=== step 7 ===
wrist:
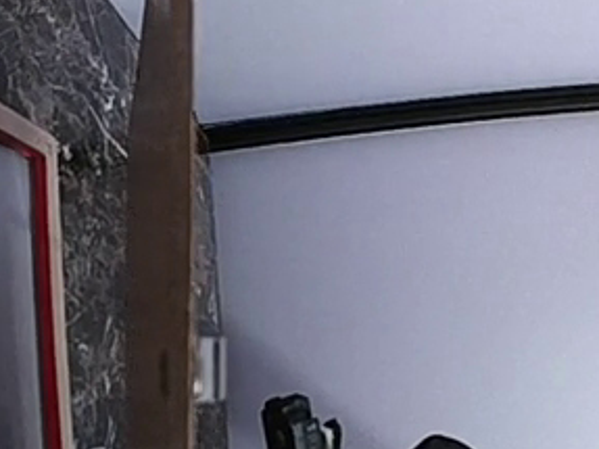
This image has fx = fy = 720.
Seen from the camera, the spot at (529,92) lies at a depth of 96cm.
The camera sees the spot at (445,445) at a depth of 47cm.
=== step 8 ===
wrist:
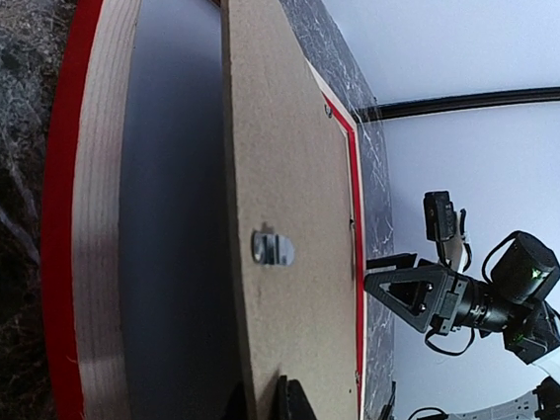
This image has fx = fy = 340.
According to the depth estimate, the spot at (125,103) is 10cm from the camera.
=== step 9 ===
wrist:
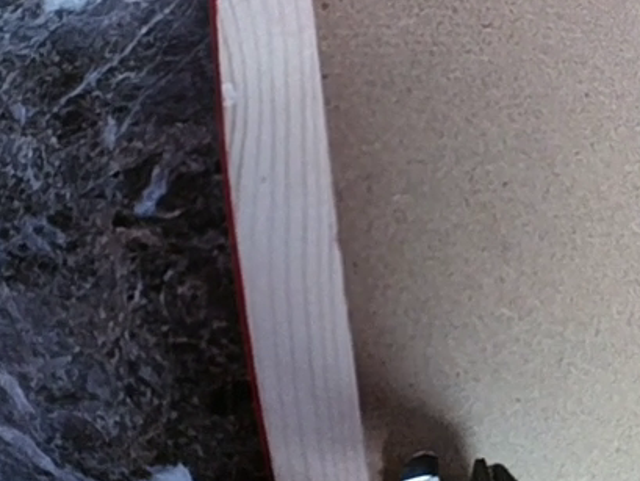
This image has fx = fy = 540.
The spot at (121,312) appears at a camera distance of 9cm.
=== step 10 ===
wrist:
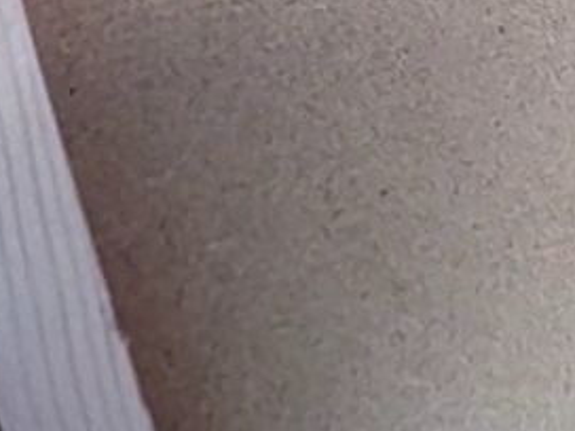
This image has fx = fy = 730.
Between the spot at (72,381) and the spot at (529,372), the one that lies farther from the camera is the spot at (529,372).
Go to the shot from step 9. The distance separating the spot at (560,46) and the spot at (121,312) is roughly 10cm.
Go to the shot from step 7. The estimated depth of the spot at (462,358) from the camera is 92cm.
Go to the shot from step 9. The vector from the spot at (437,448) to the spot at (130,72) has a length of 9cm.
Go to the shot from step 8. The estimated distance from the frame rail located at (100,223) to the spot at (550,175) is 96cm.
